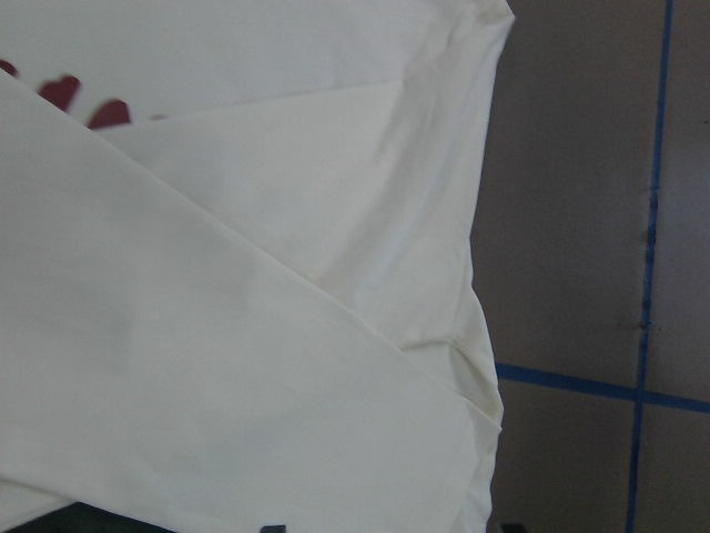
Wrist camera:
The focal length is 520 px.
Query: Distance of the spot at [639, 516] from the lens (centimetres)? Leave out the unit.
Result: 41.1
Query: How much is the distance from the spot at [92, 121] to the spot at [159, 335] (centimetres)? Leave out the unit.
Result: 9.9
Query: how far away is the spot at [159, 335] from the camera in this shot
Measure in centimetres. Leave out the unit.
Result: 23.5
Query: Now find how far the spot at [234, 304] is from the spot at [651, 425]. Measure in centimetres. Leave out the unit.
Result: 36.6
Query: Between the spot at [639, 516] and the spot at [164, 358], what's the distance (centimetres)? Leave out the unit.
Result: 39.3
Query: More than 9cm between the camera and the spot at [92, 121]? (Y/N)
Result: Y
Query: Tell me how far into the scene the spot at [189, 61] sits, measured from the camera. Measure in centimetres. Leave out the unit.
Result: 25.0
